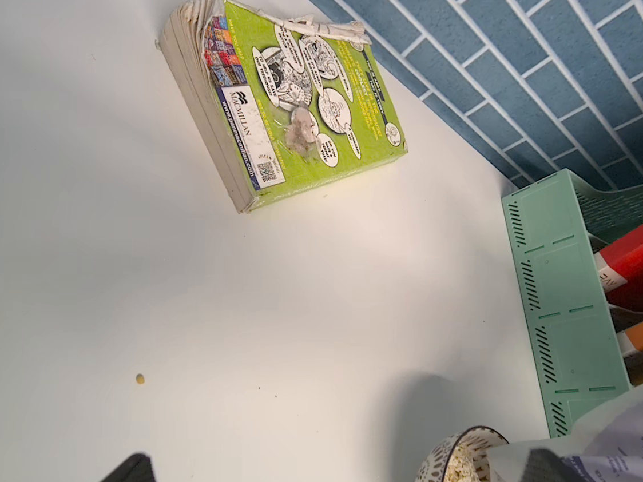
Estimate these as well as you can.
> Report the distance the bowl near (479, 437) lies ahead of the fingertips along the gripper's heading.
roughly 0.123 m
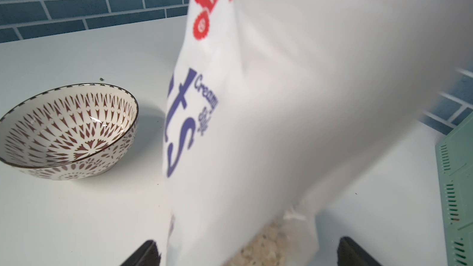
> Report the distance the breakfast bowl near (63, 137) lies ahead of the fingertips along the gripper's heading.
roughly 0.140 m
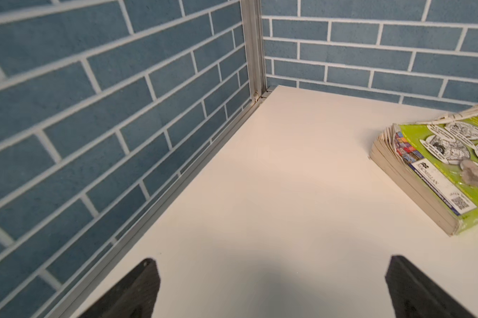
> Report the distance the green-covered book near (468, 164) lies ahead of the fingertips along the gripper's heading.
roughly 0.157 m
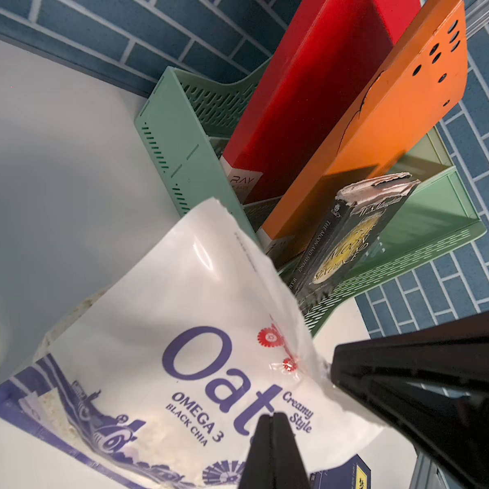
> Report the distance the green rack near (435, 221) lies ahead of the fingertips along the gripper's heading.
roughly 0.341 m
